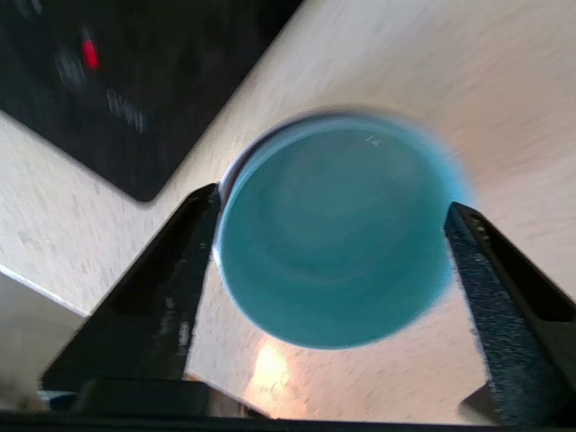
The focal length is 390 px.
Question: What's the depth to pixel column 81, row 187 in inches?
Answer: 9.2

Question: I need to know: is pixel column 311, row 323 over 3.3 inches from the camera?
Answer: Yes.

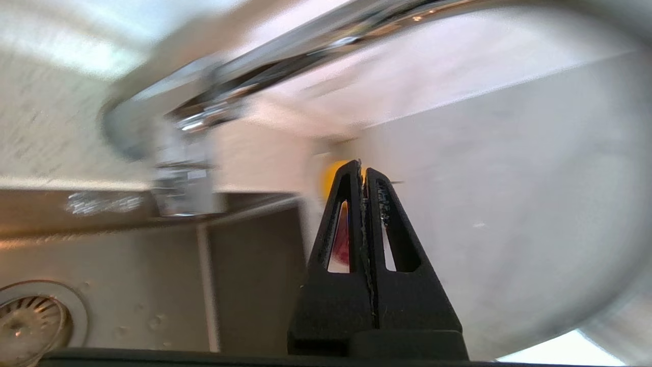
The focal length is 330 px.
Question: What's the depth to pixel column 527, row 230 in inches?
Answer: 17.8

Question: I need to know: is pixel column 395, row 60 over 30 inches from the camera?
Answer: No.

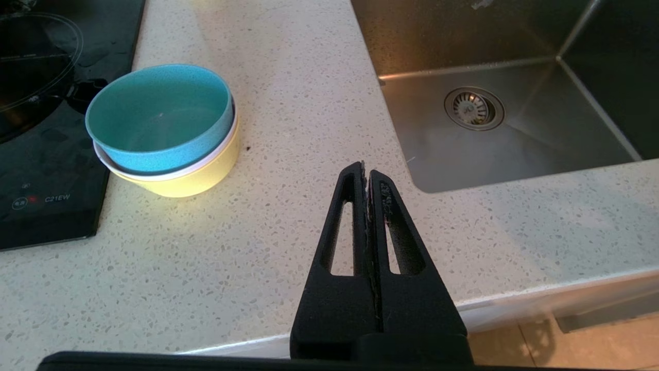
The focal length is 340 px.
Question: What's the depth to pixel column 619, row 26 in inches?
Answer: 23.5

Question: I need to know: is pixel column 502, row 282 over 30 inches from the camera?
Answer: No.

